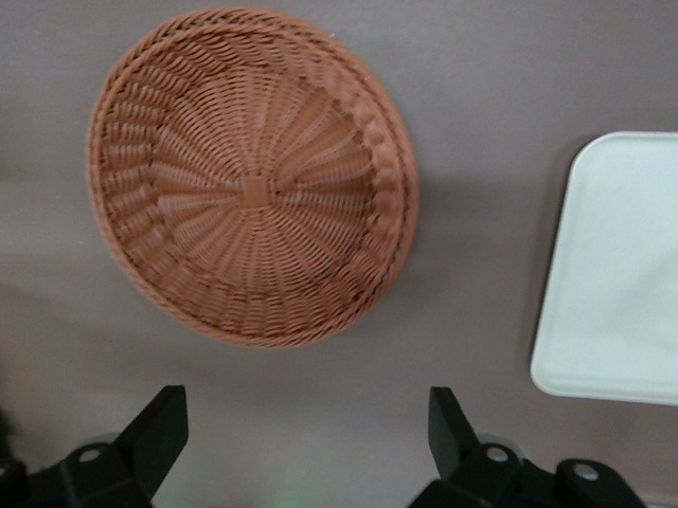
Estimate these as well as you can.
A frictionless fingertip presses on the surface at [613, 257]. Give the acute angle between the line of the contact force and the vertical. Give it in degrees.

0°.

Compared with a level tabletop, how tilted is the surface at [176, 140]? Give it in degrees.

9°.

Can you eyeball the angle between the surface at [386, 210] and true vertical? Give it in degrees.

29°.

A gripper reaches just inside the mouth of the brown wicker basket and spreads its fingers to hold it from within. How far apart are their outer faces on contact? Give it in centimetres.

27.2 centimeters.

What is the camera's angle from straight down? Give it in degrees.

21°.

